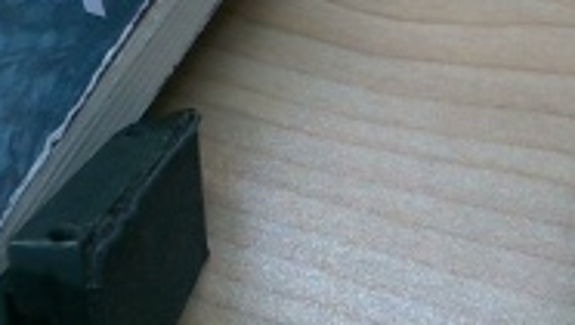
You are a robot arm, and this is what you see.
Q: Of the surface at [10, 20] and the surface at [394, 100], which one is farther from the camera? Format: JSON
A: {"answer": "surface at [394, 100]"}
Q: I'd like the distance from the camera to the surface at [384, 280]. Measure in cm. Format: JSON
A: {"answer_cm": 10.3}
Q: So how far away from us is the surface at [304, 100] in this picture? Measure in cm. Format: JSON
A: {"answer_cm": 11.8}
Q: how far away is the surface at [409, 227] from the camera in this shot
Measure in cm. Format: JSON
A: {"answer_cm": 10.6}
